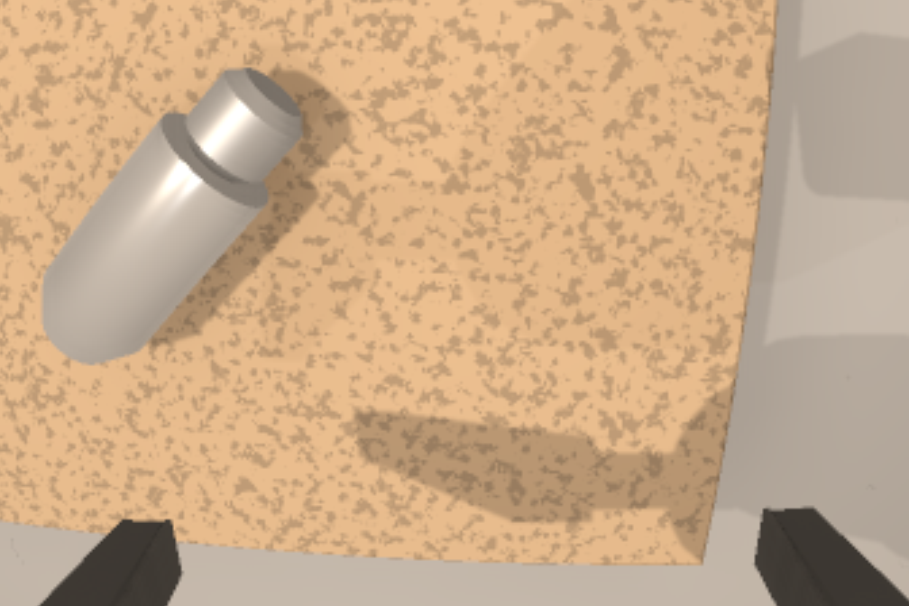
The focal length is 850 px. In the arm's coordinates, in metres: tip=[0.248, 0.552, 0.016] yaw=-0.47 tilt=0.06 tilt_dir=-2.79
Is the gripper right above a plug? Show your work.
Plug: pixel (169, 217)
Where the gripper would land: (476, 390)
Offset right in the picture ≈ -0.044 m
Offset up in the picture ≈ 0.037 m
Picture right, in the arm's axes = (cos(yaw), sin(yaw)) = (cos(-0.47), sin(-0.47)) = (0.892, -0.453)
Picture up, in the arm's axes = (-sin(yaw), cos(yaw)) = (0.453, 0.892)
Move = offset right × picture right + offset up × picture up = -0.044 × (0.892, -0.453) + 0.037 × (0.453, 0.892) = (-0.022, 0.053) m
New position = tip + move = (0.248, 0.552) + (-0.022, 0.053) = (0.226, 0.605) m
Distance to move = √((-0.022)² + 0.053²) = 0.057 m
Lined up (within 0.02 m)? 0.057 ≥ 0.02, so no
